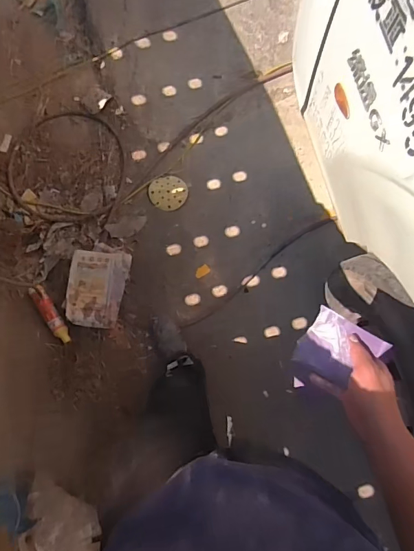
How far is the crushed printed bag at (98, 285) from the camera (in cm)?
140.2
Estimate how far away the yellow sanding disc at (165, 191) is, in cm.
150.4
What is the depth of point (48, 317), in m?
1.409
